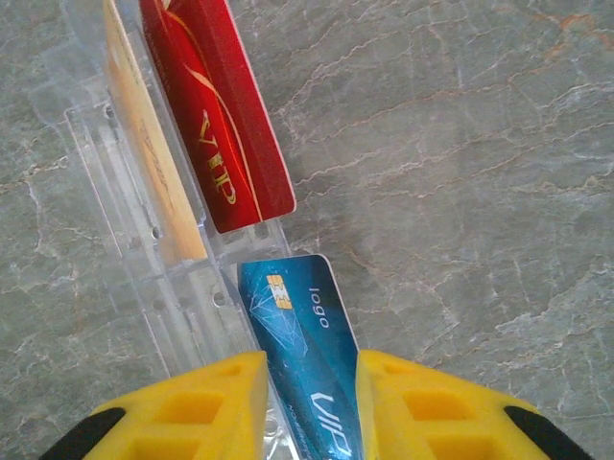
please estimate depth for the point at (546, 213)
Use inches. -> 7.8 inches
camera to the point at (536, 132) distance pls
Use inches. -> 7.7 inches
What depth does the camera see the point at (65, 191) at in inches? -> 8.0 inches
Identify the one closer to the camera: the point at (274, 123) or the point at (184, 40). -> The point at (184, 40)
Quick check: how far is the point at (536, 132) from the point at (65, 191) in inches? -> 10.0 inches
